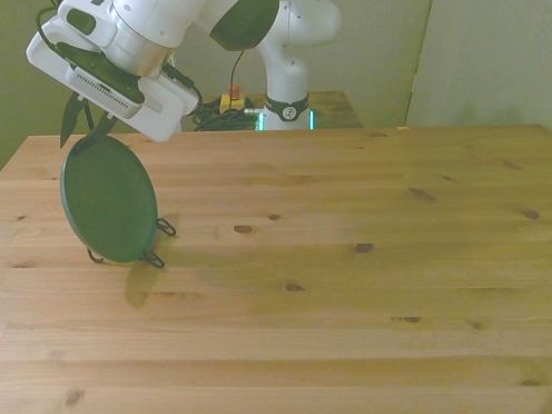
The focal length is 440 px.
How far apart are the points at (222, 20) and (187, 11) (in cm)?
8.1
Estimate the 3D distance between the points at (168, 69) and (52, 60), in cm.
13.7
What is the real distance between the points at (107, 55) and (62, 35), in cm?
6.3
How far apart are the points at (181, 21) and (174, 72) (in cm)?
7.5
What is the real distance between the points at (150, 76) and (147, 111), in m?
0.051
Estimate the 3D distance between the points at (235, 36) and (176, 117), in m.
0.124
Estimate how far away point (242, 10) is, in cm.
51.9
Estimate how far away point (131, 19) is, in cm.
45.9
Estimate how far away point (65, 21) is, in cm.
47.8
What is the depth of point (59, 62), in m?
0.519
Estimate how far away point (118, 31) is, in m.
0.468
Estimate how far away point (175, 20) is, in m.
0.463
